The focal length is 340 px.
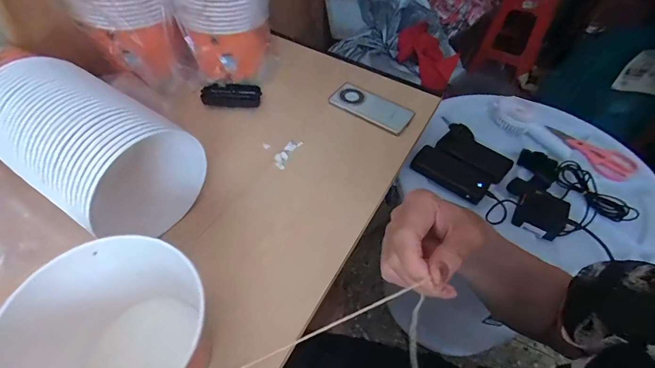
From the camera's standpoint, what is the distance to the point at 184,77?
617mm

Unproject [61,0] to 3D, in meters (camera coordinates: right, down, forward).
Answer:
(-0.430, -0.297, 0.547)

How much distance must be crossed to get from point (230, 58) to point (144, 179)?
27.3 cm

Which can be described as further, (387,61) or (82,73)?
(387,61)

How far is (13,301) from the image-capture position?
28.5 cm

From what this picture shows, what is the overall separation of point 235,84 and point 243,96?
0.032 meters

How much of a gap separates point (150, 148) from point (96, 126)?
3.30 inches

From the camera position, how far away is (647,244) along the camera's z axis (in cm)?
64.6

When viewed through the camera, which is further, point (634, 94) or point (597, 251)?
point (634, 94)

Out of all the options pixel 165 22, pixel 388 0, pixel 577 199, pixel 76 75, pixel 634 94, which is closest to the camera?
pixel 76 75

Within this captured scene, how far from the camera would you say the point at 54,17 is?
0.558 meters

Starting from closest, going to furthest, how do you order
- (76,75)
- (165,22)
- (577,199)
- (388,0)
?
1. (76,75)
2. (165,22)
3. (577,199)
4. (388,0)

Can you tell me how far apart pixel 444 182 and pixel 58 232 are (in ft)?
2.147

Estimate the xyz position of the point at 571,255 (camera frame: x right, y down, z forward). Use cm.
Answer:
(44.9, 13.1, 62.3)

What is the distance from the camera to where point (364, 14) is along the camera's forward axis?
49.69 inches

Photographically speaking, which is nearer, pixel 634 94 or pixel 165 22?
pixel 165 22

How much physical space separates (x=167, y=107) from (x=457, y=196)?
0.572 metres

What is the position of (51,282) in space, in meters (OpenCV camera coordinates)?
(-0.250, 0.089, 0.306)

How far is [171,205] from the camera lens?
534mm

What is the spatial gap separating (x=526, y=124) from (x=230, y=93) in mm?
694

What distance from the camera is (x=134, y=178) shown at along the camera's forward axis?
1.673ft

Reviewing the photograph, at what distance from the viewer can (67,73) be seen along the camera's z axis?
45.8cm

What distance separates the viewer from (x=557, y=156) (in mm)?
811
